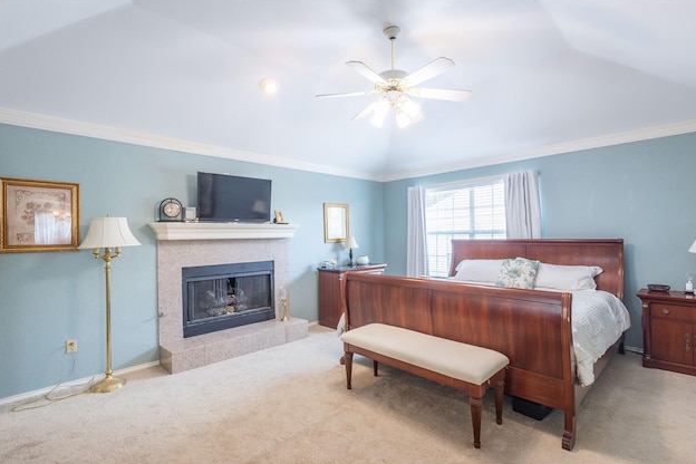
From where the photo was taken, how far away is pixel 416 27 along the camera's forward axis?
9.13 ft

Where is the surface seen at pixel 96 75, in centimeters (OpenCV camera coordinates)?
(-217, -135, 291)

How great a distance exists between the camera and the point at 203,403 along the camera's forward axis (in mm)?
2816

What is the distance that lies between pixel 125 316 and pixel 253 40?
298 centimetres

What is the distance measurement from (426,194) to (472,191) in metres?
0.79

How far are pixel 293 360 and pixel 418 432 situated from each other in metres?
1.76

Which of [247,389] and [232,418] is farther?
[247,389]

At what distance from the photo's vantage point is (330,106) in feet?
13.5

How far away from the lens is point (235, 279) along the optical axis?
14.6 feet

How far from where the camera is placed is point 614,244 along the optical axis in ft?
12.8

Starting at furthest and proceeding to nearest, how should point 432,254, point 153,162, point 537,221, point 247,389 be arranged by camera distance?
point 432,254, point 537,221, point 153,162, point 247,389

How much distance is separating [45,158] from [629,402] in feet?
17.8

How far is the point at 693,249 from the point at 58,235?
594 centimetres

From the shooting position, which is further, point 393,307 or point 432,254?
point 432,254

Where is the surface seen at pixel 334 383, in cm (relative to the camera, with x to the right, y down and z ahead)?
(-13, 142, 318)

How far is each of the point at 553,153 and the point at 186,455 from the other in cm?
507

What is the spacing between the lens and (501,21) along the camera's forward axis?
2.68m

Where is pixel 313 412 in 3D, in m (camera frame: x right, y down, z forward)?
(-0.27, 1.41, 2.65)

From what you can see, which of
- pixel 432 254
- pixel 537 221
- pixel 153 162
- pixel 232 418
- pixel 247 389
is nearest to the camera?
pixel 232 418

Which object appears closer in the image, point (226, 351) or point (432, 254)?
point (226, 351)

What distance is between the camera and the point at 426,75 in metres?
2.34

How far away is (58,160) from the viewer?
315cm

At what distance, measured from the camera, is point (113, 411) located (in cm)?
273
